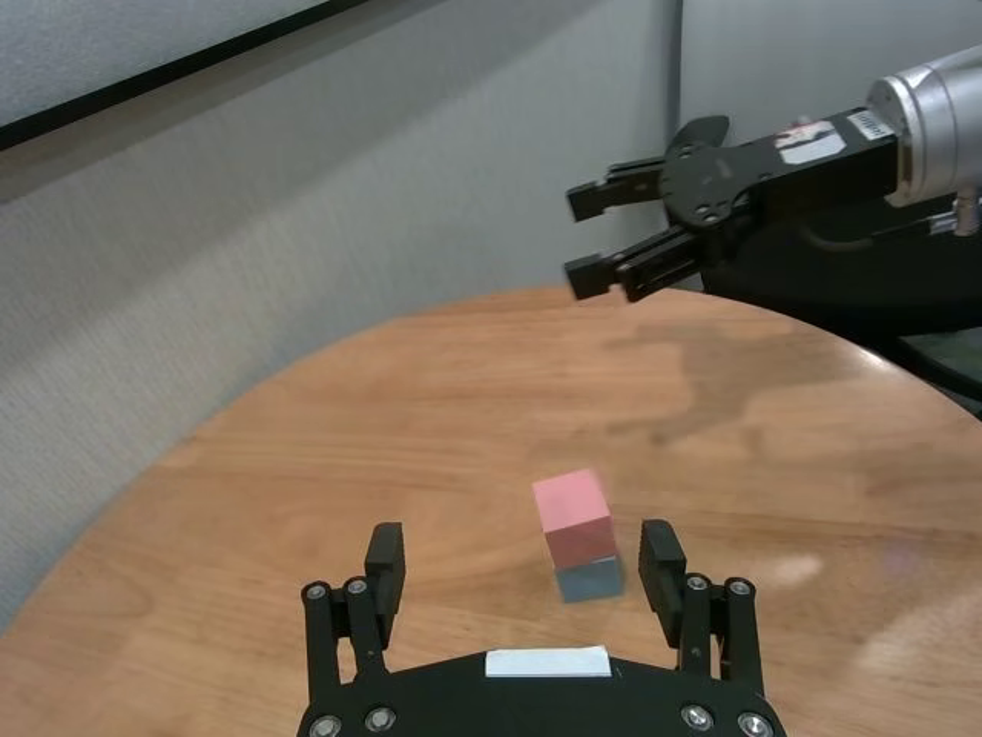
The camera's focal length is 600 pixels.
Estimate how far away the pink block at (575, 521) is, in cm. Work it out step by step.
Real span ≈ 4.1 cm
Edge pixels: (563, 474), (587, 562)
Apparent span = √((587 - 563)² + (562 - 474)²) = 91 px
Distance = focal length × real span / apparent span = 600 × 4.1 / 91 = 27.0 cm
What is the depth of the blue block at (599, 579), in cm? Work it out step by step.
Real span ≈ 3.0 cm
Edge pixels: (560, 589), (621, 574)
Apparent span = √((621 - 560)² + (589 - 574)²) = 63 px
Distance = focal length × real span / apparent span = 600 × 3.0 / 63 = 28.6 cm
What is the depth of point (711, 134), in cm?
112.4
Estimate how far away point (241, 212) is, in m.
0.514
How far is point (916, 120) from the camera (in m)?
0.246
